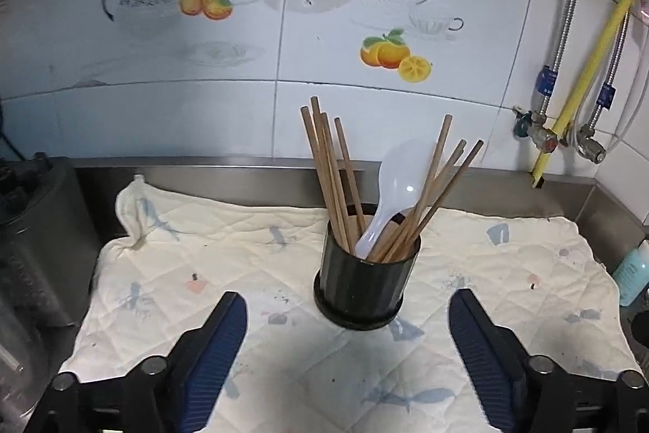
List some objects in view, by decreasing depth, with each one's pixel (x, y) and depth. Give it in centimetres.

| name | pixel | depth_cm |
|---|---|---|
| white plastic spoon | [403, 171] | 39.5 |
| wooden chopstick | [348, 229] | 39.1 |
| wooden chopstick | [413, 218] | 38.4 |
| wooden chopstick | [323, 160] | 37.4 |
| black utensil holder | [352, 292] | 36.1 |

